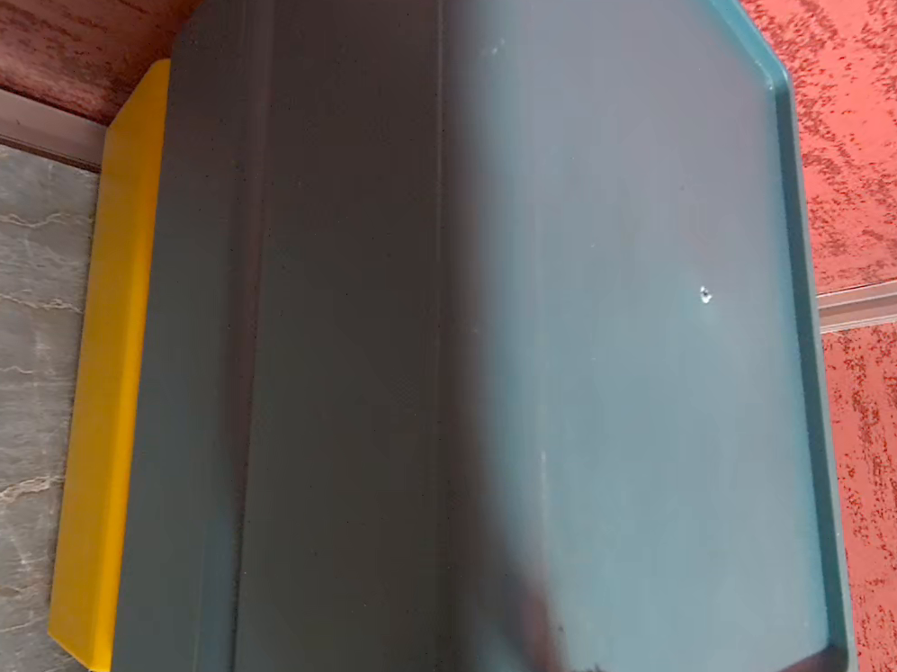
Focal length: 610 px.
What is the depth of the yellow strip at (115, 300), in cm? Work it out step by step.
Real size: about 19.8 cm
Endpoints: (78, 659), (138, 86)
Size in pixels = sqrt((138 - 78)^2 + (659 - 86)^2) = 576 px
Distance from the camera = focal length * real size / size in pixels = 610 * 19.8 / 576 = 21.0 cm
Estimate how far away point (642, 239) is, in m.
0.13
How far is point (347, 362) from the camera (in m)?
0.11
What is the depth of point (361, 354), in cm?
11.0
